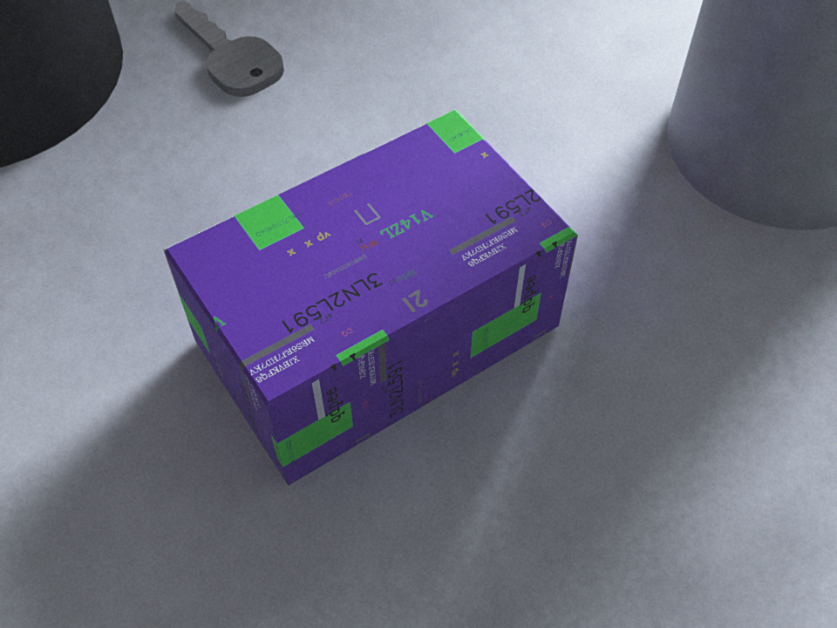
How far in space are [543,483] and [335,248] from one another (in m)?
0.074

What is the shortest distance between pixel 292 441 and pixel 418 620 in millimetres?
47

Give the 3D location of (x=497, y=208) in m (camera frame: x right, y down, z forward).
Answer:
(0.018, -0.024, 0.226)

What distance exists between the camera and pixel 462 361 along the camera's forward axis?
9.27 inches

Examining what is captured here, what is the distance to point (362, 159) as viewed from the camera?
235mm

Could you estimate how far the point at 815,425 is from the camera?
0.239m

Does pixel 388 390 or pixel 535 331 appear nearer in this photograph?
pixel 388 390

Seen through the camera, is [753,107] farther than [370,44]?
No

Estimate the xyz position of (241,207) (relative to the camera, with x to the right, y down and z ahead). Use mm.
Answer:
(-50, -30, 278)

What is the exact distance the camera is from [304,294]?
21.3 centimetres

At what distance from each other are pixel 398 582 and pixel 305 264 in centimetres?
7.4

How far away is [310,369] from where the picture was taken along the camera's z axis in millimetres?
202

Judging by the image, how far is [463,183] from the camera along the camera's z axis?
231mm

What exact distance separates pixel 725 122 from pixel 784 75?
2.5cm

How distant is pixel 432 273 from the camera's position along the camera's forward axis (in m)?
0.216

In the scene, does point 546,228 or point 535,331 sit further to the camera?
point 535,331

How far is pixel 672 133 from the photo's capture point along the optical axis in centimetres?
28.7
